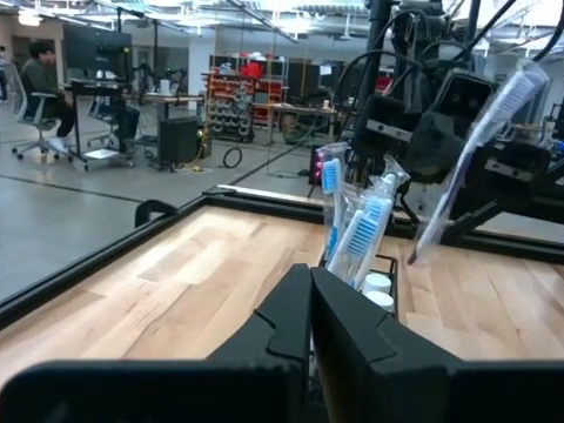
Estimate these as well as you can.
Q1. Who's closer to the camera, the point at <44, 291> or the point at <395, 373>?
A1. the point at <395, 373>

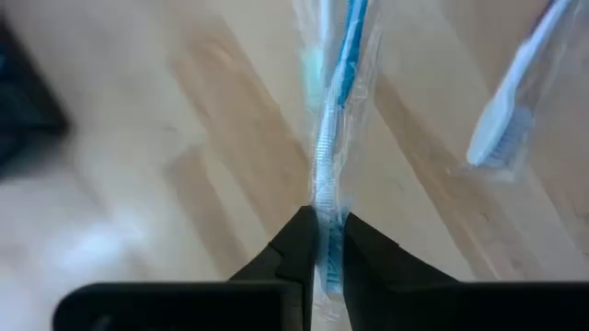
Q2. Who's closer to the camera, the point at <9, 187> or the point at <306, 237>?
A2. the point at <306, 237>

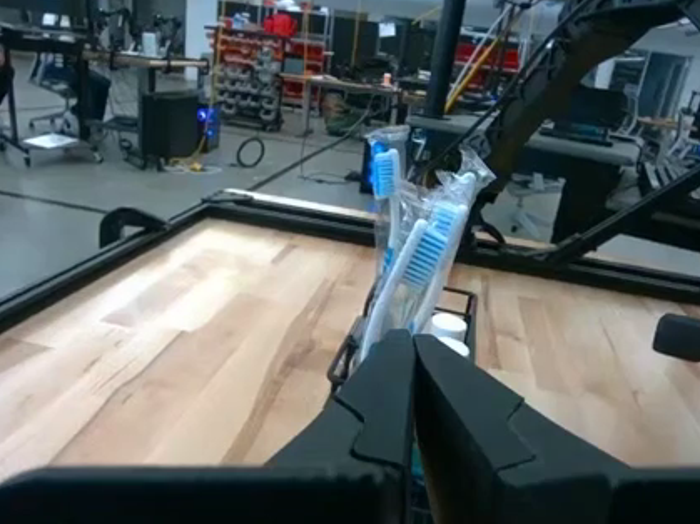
Q3. Who's closer to the camera, the point at <560, 342> or the point at <473, 414>?
A3. the point at <473, 414>

